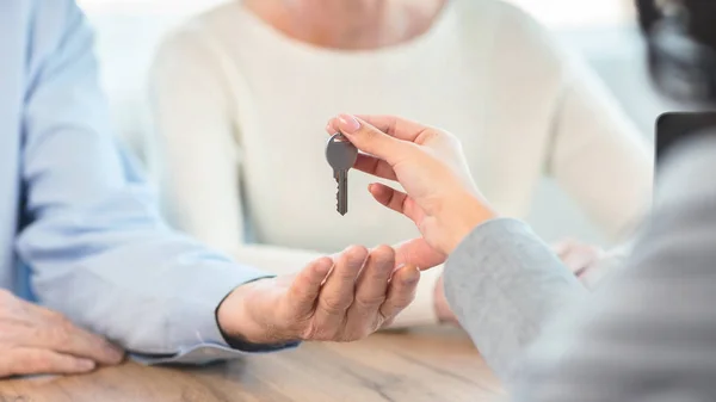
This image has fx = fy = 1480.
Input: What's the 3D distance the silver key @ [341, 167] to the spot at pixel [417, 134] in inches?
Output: about 2.2 inches
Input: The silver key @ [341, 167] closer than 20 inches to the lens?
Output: nope
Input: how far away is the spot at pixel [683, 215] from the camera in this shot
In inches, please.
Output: about 28.9 inches
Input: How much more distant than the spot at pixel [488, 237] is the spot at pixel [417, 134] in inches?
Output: about 5.7 inches
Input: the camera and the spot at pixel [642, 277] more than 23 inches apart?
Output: yep
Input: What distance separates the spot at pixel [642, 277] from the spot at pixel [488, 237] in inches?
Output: about 5.5 inches
